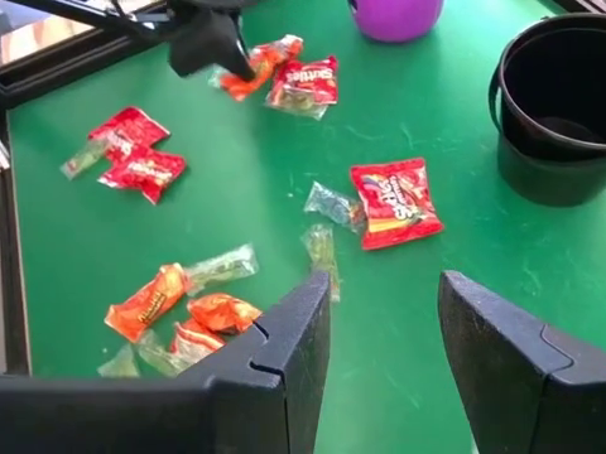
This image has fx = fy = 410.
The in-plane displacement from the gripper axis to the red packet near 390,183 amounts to 0.025 meters to the right and 0.054 meters down.
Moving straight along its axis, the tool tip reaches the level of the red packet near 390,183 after 0.313 meters.
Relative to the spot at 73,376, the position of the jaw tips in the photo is higher.
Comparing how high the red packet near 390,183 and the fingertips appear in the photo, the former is higher.
